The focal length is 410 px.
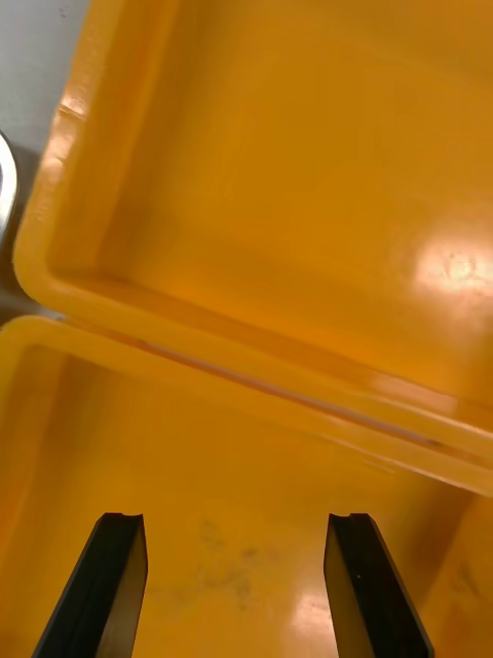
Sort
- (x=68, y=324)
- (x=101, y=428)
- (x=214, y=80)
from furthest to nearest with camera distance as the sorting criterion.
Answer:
(x=101, y=428) → (x=214, y=80) → (x=68, y=324)

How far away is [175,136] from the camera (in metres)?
0.25

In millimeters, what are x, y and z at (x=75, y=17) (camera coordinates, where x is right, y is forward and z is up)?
(-99, 245, 190)

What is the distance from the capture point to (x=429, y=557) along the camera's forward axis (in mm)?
294

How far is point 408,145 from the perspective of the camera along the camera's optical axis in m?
0.26

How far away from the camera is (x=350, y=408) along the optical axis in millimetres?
210

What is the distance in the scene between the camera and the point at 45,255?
196 millimetres

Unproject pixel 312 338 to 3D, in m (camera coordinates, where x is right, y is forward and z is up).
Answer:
(0.050, 0.269, -0.007)

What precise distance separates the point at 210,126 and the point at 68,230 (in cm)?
11.2

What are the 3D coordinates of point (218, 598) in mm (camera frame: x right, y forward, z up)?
(-14, 292, -196)

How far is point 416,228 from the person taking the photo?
264 millimetres

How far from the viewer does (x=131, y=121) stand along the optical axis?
24.5cm

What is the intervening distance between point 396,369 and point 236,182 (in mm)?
163

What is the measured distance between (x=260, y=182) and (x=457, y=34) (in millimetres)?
153

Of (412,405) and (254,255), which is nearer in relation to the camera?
(412,405)

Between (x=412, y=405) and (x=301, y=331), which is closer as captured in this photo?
(x=412, y=405)

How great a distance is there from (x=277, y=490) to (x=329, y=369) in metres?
0.11

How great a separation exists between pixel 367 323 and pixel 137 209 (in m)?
0.17

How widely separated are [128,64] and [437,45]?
19.0 centimetres

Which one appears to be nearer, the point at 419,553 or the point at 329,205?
the point at 329,205

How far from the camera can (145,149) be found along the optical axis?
0.25 meters

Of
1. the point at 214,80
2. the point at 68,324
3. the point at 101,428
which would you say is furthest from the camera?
the point at 101,428

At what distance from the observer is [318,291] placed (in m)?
0.27
